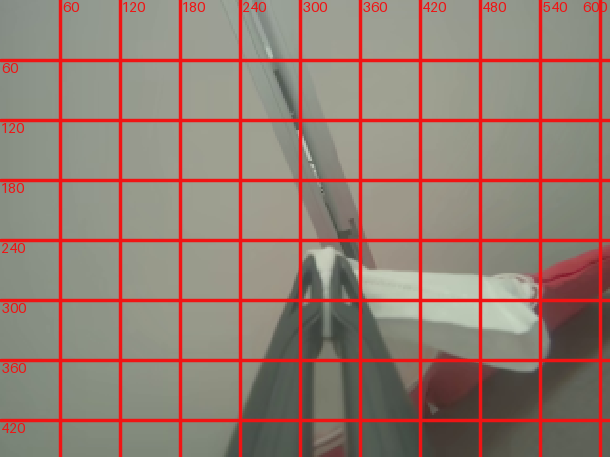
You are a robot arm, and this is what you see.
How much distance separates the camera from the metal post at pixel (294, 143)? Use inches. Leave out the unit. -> 17.1
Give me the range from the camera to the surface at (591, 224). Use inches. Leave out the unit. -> 24.1
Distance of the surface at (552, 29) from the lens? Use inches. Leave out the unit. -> 20.2
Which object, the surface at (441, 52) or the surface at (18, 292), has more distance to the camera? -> surface at (441, 52)
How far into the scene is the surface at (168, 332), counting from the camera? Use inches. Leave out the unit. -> 16.6
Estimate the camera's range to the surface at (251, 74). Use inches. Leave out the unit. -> 15.8
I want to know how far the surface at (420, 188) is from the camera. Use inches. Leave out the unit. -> 19.7
